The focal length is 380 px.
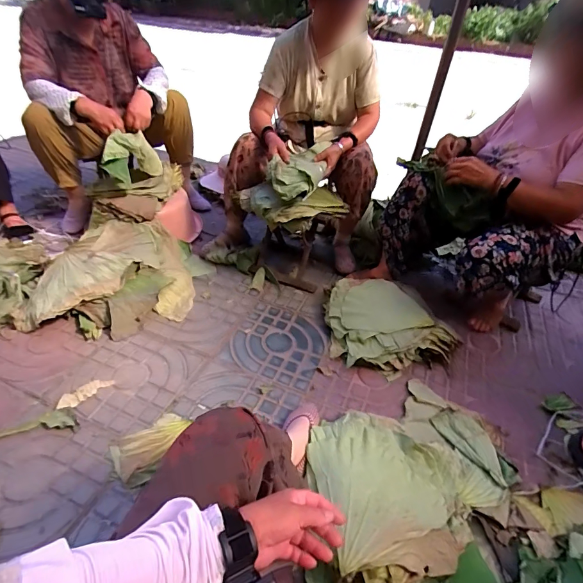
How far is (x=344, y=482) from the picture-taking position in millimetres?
757

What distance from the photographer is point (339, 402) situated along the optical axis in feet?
3.31

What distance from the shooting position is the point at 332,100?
1.49 meters

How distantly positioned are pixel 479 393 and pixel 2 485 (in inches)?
46.86

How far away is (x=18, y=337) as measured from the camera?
1.11 m

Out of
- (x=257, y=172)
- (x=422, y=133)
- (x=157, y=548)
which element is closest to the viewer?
(x=157, y=548)

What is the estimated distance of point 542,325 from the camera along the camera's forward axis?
4.470 feet

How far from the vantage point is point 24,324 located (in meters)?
1.13

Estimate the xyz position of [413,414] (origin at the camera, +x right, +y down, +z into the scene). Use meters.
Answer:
(0.325, 0.327, 1.007)

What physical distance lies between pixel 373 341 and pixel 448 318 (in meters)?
0.37

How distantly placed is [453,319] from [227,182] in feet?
3.22

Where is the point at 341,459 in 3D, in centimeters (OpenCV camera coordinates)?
(10.7, 35.6, 80.0)

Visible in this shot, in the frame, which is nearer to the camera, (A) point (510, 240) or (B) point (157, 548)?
(B) point (157, 548)

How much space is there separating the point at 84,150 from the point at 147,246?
0.56 metres

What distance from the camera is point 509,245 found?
1.05 meters

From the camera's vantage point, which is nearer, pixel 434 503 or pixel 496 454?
pixel 434 503

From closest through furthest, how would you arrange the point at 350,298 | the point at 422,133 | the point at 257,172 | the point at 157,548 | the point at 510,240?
the point at 157,548, the point at 510,240, the point at 350,298, the point at 257,172, the point at 422,133

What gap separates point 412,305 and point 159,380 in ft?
2.65

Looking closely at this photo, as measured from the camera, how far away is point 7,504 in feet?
2.49

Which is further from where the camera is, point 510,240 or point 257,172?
point 257,172

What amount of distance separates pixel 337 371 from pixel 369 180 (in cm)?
72.7

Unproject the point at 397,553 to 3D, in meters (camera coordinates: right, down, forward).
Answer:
(0.187, 0.464, 0.668)

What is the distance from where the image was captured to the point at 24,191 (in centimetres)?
187.1
